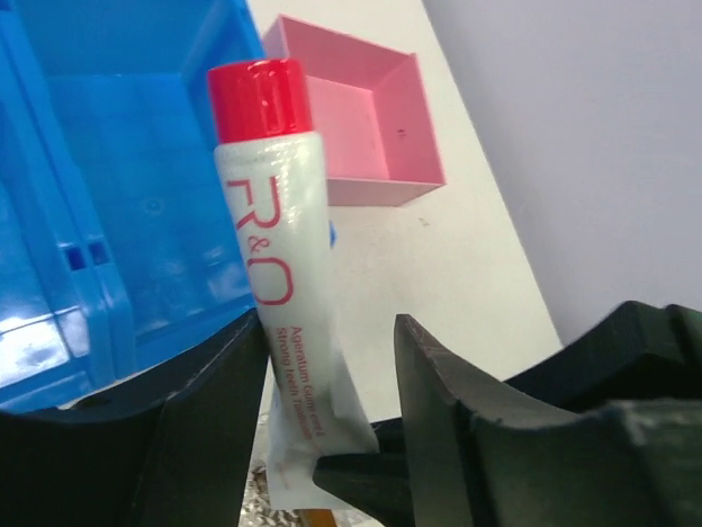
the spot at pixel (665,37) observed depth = 49.0 centimetres
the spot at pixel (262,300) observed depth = 12.7 centimetres
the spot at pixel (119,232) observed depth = 32.7 centimetres
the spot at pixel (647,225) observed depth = 56.2 centimetres
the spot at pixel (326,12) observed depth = 51.6 centimetres
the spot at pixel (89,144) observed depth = 32.7 centimetres
